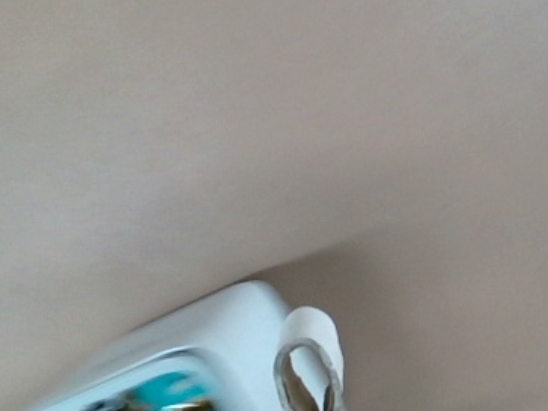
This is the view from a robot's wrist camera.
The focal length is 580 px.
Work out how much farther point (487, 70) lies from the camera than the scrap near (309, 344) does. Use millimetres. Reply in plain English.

It's 195 millimeters farther away.

